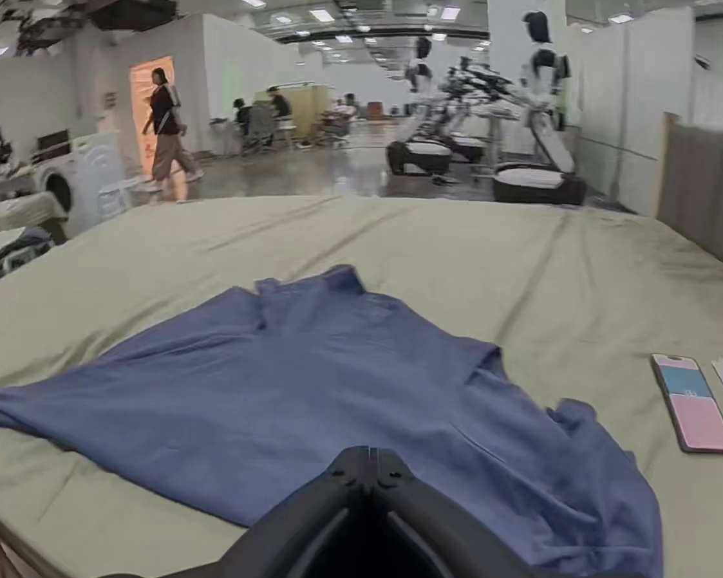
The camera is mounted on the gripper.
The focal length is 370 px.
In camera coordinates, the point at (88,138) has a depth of 214.0 cm.
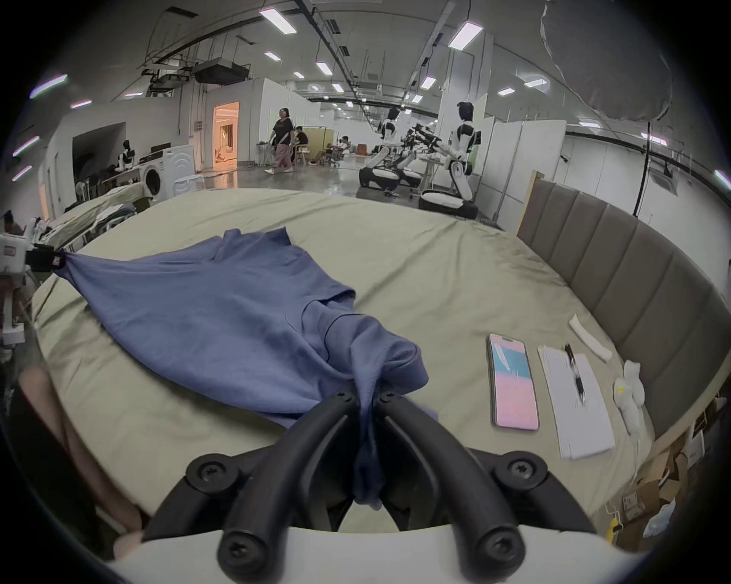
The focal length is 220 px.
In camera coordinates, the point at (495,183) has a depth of 293.6 cm.
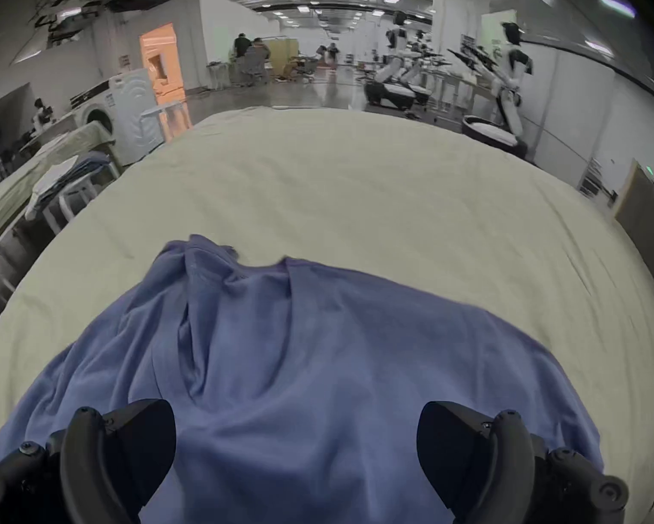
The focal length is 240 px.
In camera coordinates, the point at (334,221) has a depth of 26.0 cm.
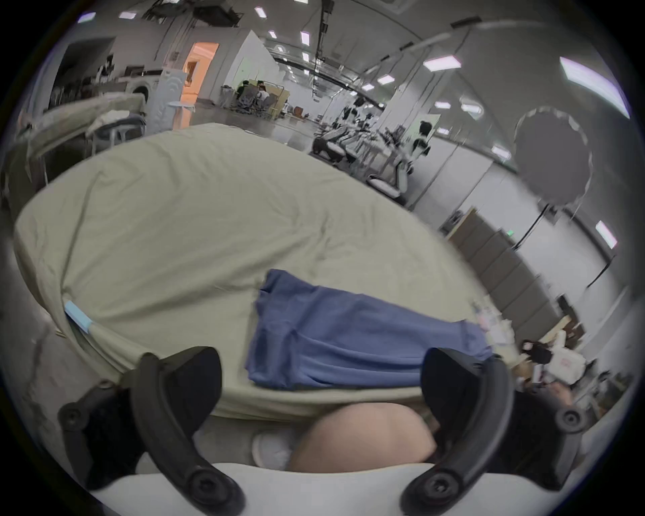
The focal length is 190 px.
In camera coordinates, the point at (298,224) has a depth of 38.9 cm.
